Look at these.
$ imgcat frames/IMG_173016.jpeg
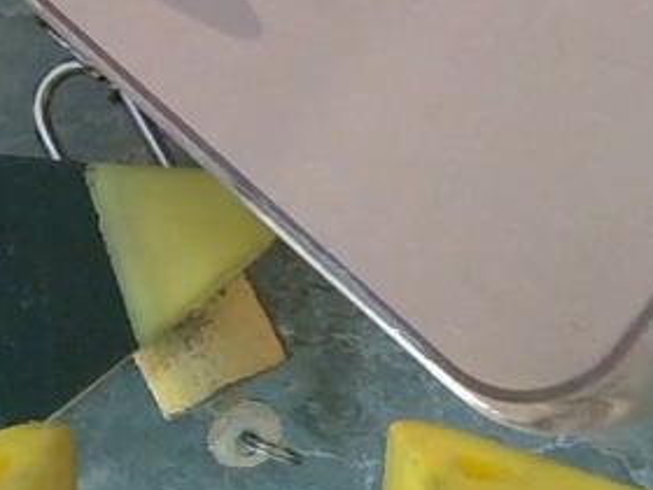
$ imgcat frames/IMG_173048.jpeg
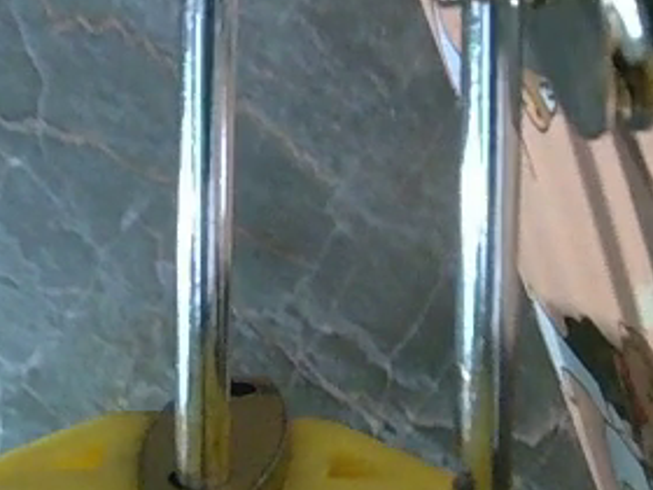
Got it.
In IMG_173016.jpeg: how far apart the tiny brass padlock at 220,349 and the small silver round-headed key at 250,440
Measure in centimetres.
It comes to 4.0 centimetres.
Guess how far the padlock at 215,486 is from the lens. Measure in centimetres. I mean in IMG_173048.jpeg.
Estimated at 7.9 centimetres.
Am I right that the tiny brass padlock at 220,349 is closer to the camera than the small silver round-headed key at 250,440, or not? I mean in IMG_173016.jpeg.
Yes
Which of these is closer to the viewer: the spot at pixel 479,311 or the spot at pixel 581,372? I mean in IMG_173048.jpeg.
The spot at pixel 479,311, it seems.
